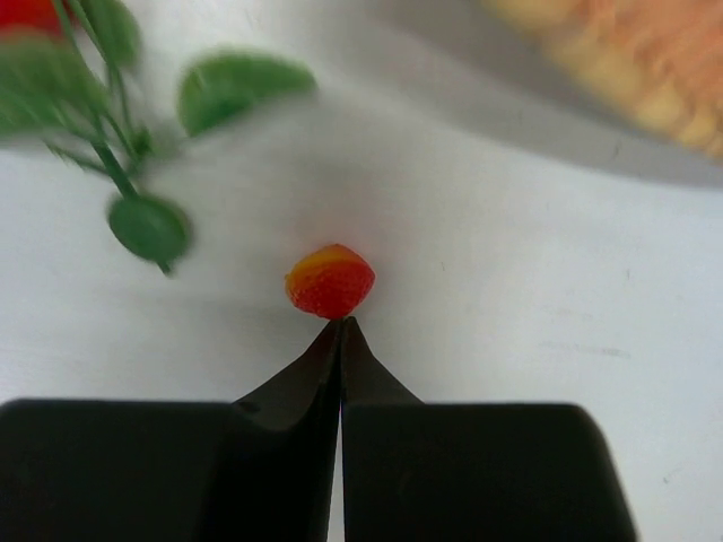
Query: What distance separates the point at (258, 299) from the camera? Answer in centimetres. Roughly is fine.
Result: 14 cm
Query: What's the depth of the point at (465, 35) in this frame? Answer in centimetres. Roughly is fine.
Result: 11 cm
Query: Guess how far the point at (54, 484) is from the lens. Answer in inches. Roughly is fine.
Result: 1 in
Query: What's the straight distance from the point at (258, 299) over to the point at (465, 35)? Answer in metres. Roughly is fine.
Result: 0.10 m
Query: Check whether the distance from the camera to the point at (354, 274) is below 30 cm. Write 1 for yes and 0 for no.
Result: 1
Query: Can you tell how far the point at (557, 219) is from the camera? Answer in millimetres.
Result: 136 mm
